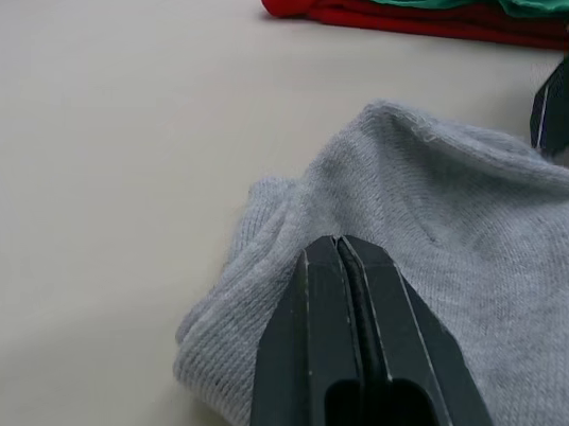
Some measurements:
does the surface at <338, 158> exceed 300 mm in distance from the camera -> No
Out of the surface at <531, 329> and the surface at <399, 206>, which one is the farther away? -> The surface at <399, 206>
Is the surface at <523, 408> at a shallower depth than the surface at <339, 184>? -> Yes
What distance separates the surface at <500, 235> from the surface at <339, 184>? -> ~46 mm
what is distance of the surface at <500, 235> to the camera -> ~112 mm
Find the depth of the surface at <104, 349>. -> ~99 mm
